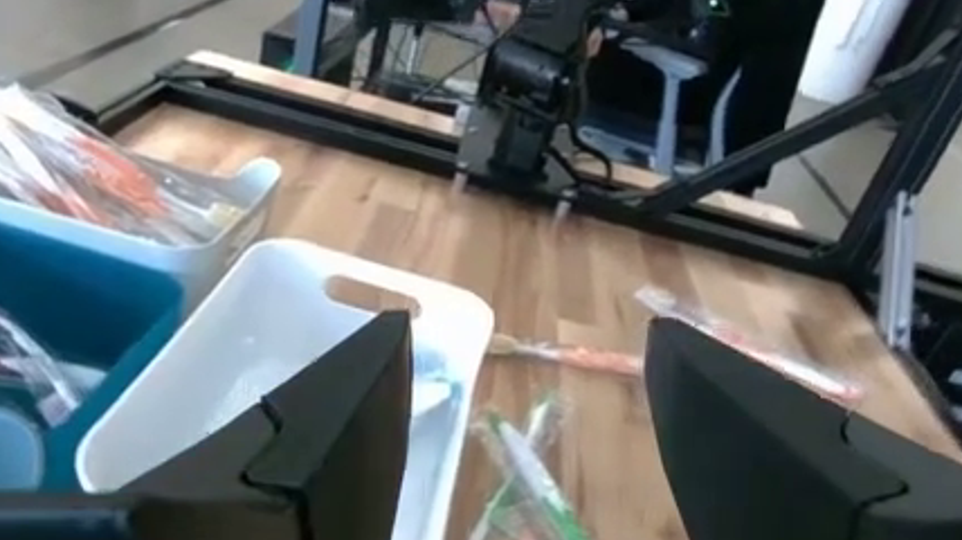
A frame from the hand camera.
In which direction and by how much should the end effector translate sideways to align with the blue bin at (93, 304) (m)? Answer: left by 0.210 m
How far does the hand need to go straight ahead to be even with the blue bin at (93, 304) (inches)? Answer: 10.0 in
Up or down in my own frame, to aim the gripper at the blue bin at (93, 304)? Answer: down
